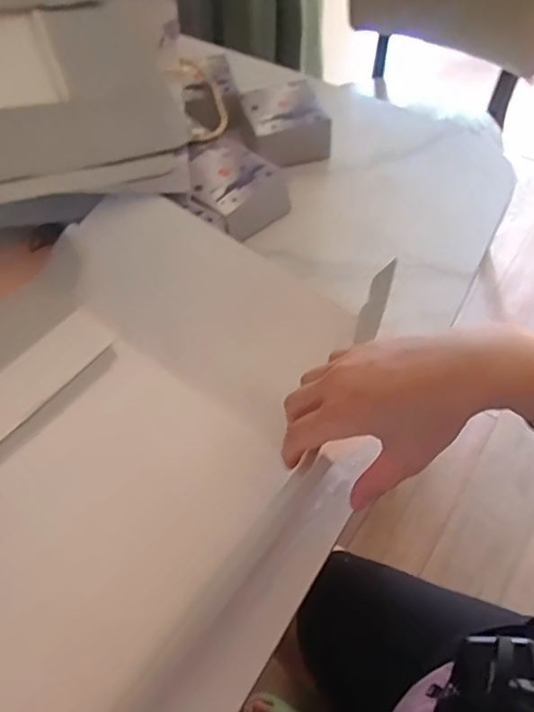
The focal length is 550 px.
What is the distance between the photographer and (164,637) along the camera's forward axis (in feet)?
1.20

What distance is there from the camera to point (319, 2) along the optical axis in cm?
143.5

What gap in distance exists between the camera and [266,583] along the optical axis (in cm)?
38.6

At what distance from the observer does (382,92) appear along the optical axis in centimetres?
127.6

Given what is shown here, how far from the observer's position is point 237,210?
1.763ft

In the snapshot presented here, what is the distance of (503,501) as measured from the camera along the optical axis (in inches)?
43.15

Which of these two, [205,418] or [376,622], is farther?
[376,622]

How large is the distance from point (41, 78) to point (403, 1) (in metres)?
1.01

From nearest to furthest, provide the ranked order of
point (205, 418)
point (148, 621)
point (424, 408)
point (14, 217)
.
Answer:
point (424, 408), point (148, 621), point (205, 418), point (14, 217)

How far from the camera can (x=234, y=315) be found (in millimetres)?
462

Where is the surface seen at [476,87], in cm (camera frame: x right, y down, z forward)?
(44.2, -56.5, 115.9)

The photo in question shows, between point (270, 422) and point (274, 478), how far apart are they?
0.04 metres

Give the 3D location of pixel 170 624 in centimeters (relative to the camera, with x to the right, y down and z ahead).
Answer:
(-6.5, 18.0, 37.0)

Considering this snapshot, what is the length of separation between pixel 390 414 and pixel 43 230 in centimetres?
40.1

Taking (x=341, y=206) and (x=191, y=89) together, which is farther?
(x=191, y=89)

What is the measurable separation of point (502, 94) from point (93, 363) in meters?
1.10

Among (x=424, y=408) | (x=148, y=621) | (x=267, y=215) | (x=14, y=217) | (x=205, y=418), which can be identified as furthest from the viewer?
(x=267, y=215)

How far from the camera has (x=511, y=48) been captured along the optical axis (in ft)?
3.90

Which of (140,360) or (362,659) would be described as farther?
(362,659)

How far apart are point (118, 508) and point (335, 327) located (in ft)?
0.71

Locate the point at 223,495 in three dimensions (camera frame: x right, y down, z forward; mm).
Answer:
(-33, 105, 412)

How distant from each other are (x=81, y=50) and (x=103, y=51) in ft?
0.07

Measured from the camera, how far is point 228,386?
1.461ft
